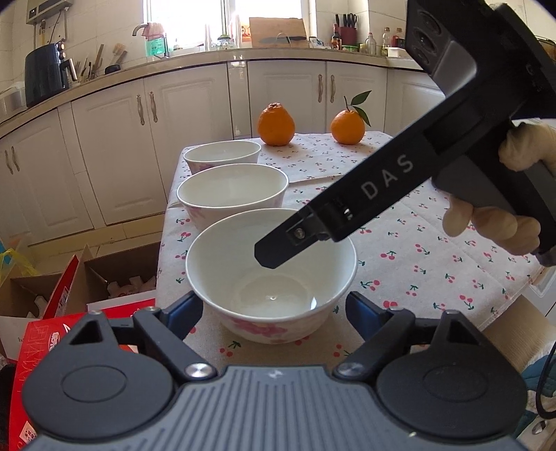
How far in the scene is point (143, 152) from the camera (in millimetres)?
1042

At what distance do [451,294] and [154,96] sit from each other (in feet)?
3.90

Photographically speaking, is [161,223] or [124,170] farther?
[161,223]

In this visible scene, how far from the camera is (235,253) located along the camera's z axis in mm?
190

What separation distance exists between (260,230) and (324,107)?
1171 millimetres

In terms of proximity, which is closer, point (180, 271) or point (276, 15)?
point (180, 271)

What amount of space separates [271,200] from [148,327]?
157mm

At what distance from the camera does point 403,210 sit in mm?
303

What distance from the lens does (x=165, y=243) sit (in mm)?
262

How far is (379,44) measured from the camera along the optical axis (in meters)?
1.18

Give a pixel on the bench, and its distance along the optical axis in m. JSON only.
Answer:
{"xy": [434, 250], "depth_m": 0.235}

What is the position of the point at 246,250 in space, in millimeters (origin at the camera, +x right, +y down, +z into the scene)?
(-22, 13, 195)

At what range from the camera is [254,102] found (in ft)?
3.49

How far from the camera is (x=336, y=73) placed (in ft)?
3.48

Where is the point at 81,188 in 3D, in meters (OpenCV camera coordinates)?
(-0.969, -0.226, 1.014)

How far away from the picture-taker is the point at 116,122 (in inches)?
36.33

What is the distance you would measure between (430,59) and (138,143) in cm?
118.8

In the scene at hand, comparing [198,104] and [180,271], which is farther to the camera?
[198,104]
